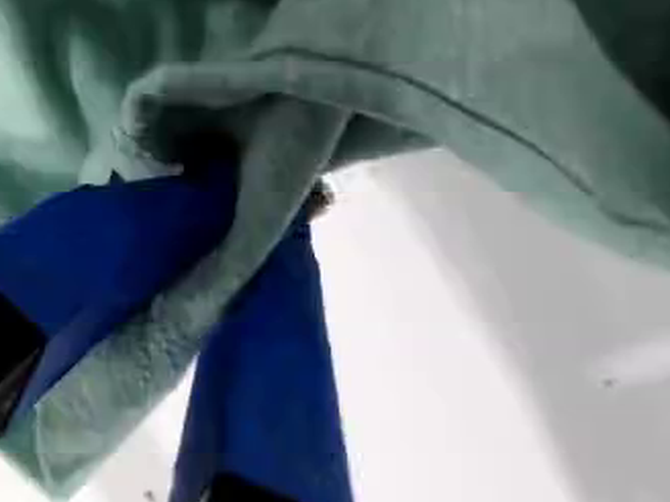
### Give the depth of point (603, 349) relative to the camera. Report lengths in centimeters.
approx. 20.3 centimeters

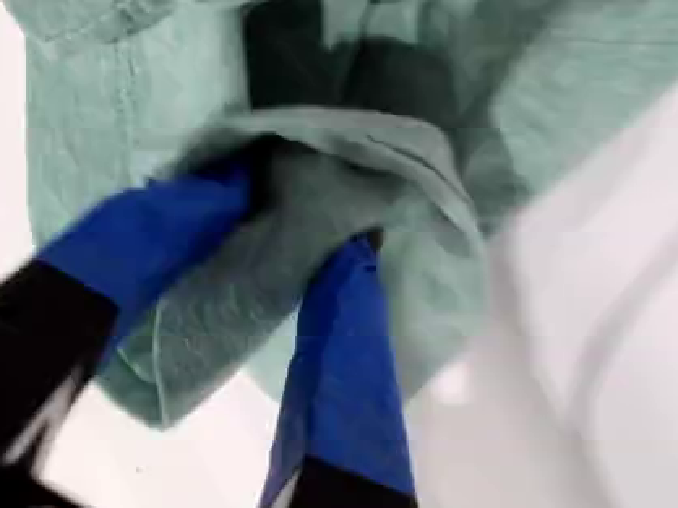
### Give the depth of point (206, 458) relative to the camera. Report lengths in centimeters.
approx. 29.8 centimeters

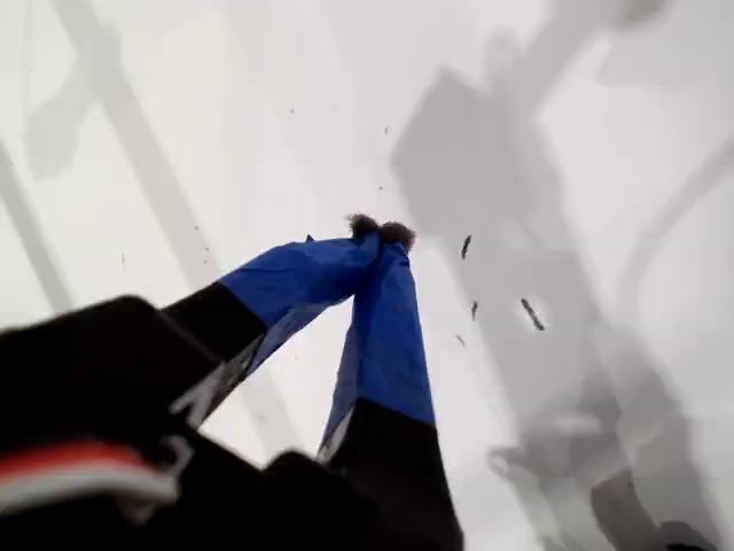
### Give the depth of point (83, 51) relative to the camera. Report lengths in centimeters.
approx. 34.0 centimeters

